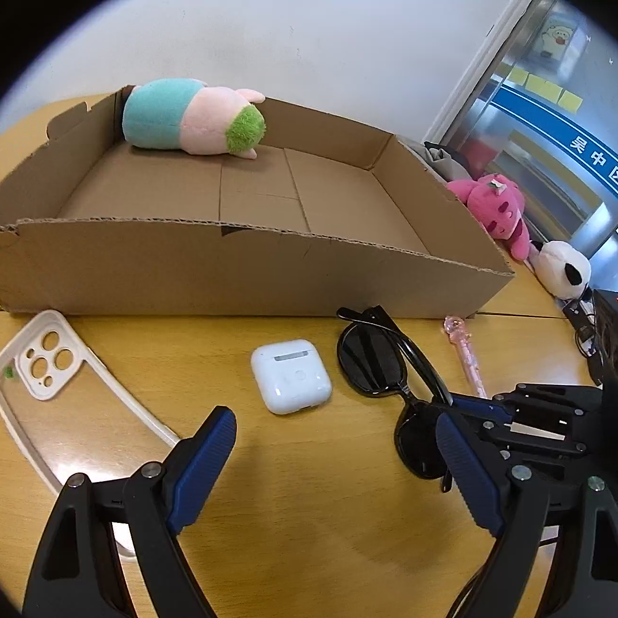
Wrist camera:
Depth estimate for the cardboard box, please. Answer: 312 mm.
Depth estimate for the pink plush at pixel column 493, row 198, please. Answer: 483 mm.
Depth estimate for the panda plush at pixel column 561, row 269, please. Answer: 480 mm.
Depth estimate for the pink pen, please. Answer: 265 mm.
